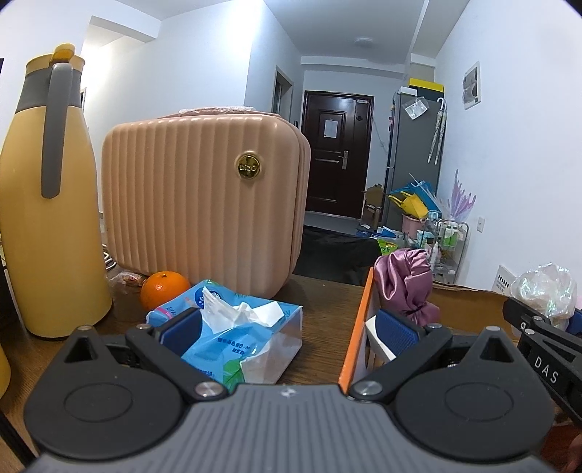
Give me the range from the camera to point (x=93, y=284). [m]
=> approx. 0.25 m
At what distance from the camera does point (x=188, y=325) appear in m?
=> approx. 0.12 m
Could you check which is nearer to the camera, point (x=412, y=251) or point (x=472, y=152)?
=> point (x=412, y=251)
What depth would a depth sensor at the camera report for point (x=381, y=83) in m?
=> approx. 3.65 m
which of point (x=310, y=239) and point (x=413, y=53) does the camera see from farther away
=> point (x=413, y=53)
